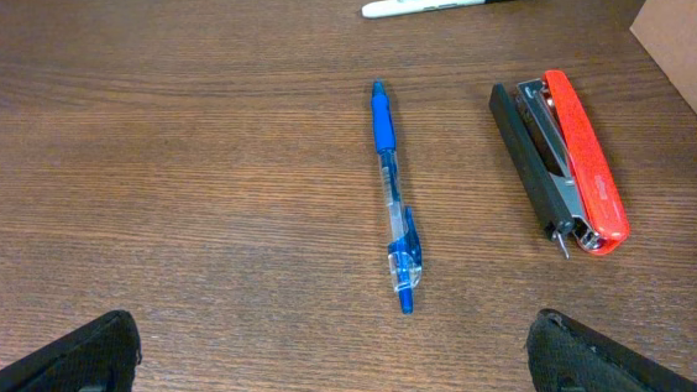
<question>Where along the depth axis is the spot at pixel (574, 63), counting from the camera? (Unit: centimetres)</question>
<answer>I'd say 25.1 centimetres.</answer>
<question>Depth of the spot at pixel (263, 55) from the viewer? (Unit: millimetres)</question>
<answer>I'd estimate 291 millimetres.</answer>
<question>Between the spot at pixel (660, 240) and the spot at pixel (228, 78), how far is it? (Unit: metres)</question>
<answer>Somewhere around 0.273 metres.</answer>
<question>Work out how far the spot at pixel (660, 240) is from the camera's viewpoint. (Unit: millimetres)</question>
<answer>I'd estimate 193 millimetres.</answer>
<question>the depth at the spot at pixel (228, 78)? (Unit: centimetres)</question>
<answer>That's 28.4 centimetres.</answer>
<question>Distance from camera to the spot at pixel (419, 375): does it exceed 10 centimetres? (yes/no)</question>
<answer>Yes</answer>
